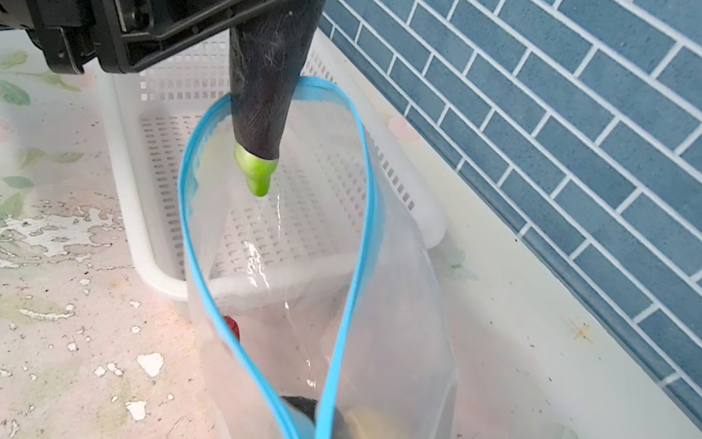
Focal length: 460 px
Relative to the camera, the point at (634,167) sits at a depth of 51.6 cm.
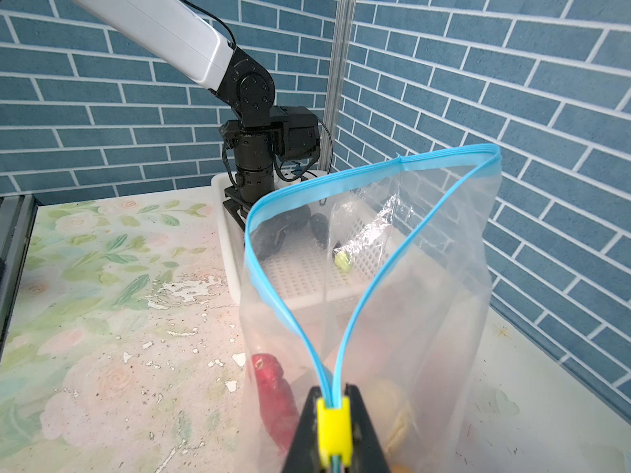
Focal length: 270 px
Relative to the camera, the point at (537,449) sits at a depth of 31.6 cm.
